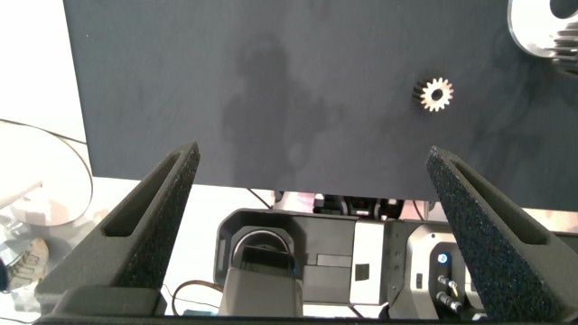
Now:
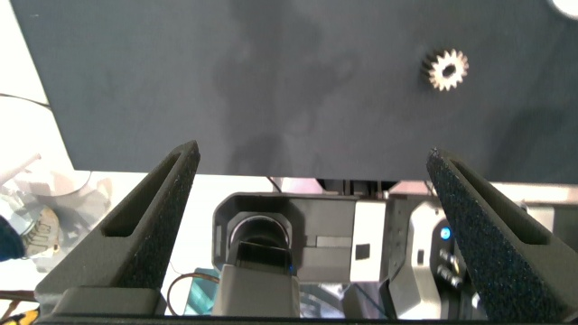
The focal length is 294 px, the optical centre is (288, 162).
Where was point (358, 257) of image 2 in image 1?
[357, 278]
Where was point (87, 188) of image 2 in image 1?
[83, 218]
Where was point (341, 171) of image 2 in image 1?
[343, 186]
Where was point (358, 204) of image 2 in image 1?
[357, 224]
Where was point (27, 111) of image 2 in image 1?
[38, 140]
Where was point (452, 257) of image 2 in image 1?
[451, 282]
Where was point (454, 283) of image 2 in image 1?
[454, 307]
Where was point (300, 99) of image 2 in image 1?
[306, 117]
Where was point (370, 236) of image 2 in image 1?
[369, 257]
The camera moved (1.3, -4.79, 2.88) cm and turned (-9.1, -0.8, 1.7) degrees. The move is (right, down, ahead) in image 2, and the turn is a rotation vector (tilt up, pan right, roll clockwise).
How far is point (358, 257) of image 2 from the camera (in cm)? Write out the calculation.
Same point in image 1: (357, 278)
Lens distortion: small
With the camera's turn undone = (357, 278) rotated by (9.1, 0.8, -1.7) degrees = (361, 225)
Shift in y = 225 - 257 = -32 px
Pixels from centre = 225 - 162 = 63 px
Depth = (focal length * move down - pixels from centre * move ahead) / shift = (294 * (-4.79) - 63 * 2.88) / (-32) = (-1408.26 - 181.44) / (-32) = -1589.7 / (-32) = 49.7 cm
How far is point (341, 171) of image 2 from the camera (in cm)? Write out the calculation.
Same point in image 1: (343, 186)
Lens distortion: small
With the camera's turn undone = (343, 186) rotated by (9.1, 0.8, -1.7) degrees = (347, 138)
Shift in y = 138 - 171 = -33 px
Pixels from centre = 138 - 162 = -24 px
Depth = (focal length * move down - pixels from centre * move ahead) / shift = (294 * (-4.79) - (-24) * 2.88) / (-33) = (-1408.26 - (-69.12)) / (-33) = -1339.14 / (-33) = 40.6 cm
